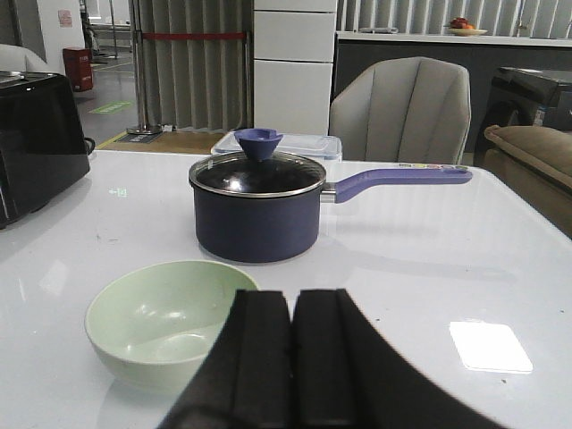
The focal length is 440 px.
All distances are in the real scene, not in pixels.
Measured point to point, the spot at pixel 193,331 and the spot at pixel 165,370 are 11.7 cm apart.
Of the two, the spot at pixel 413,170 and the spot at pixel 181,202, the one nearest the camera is the spot at pixel 413,170.
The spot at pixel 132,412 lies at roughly 32.9 cm from the camera.
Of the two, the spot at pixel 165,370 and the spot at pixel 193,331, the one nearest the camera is the spot at pixel 165,370.
